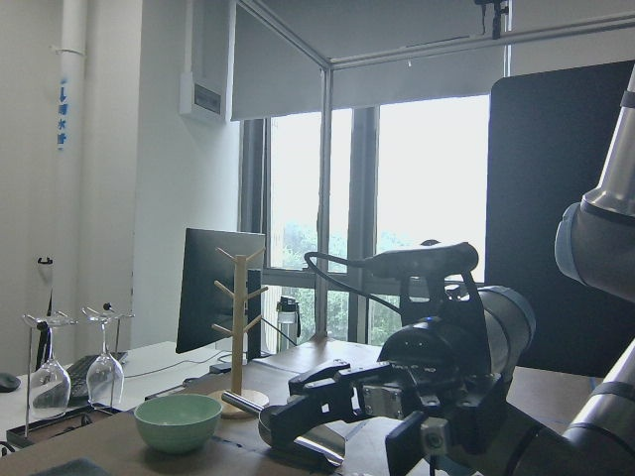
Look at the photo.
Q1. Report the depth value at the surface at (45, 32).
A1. approx. 266 cm

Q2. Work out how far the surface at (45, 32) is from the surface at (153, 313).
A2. approx. 175 cm

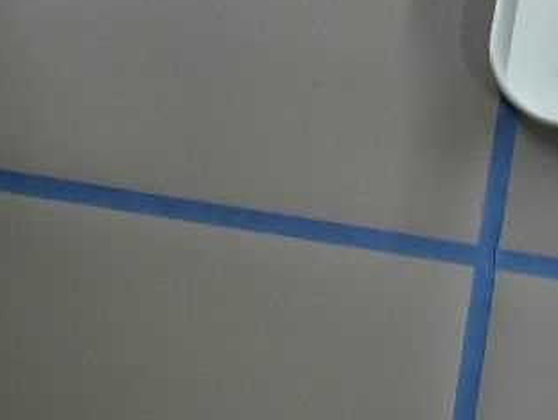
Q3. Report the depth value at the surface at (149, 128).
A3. approx. 38 cm

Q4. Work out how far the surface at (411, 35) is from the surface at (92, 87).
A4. approx. 14 cm

